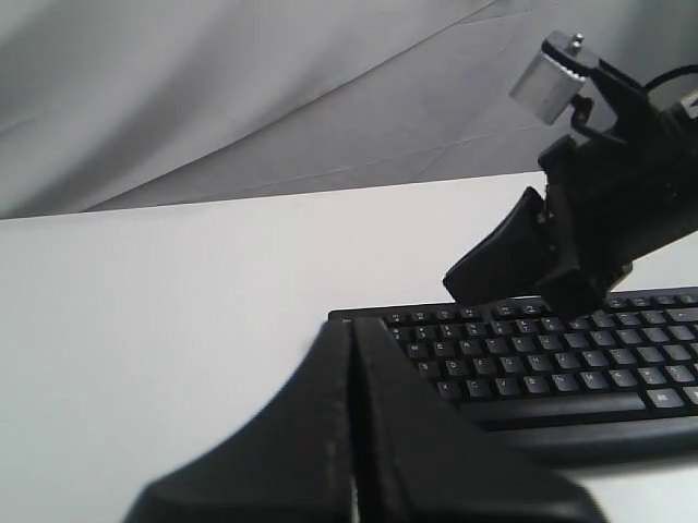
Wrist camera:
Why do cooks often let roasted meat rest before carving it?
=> Resting helps the meat hold on to its juices, so less runs out when it is cut.
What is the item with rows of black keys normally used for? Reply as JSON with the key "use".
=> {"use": "typing text and commands into a computer"}
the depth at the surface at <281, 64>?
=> Looks like 852 mm.
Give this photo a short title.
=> Black Gadgets on White
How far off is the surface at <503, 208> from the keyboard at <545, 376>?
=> Close to 294 mm.
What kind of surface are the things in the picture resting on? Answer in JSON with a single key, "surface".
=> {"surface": "a plain, smooth white surface"}
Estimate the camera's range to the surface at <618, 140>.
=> Depth: 267 mm.
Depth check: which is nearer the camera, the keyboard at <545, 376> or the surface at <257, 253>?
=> The keyboard at <545, 376>, I think.
